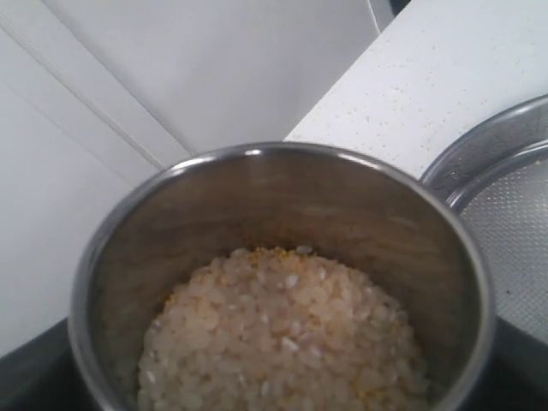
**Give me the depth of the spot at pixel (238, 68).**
About 83.2 cm.

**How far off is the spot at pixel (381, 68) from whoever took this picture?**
41.5 cm.

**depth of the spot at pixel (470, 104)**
The depth is 34.1 cm.

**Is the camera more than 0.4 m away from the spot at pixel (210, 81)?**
yes

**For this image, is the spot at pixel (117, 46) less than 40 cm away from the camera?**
no

